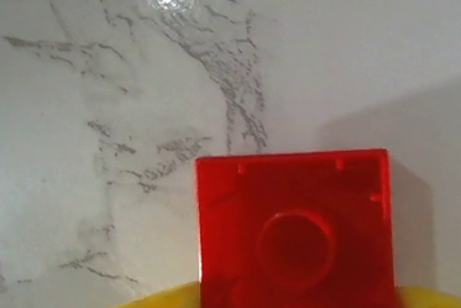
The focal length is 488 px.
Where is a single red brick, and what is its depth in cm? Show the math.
Pixel: (297, 278)
Edge pixels: (200, 289), (394, 281)
Apparent size = sqrt((394 - 200)**2 + (289 - 281)**2) = 194 px
Physical size ~ 3.4 cm
Depth = focal length * physical size / apparent size = 488 * 3.4 / 194 = 8.6 cm
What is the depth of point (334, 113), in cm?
10.1
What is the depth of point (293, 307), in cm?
8.2
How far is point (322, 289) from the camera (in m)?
0.083
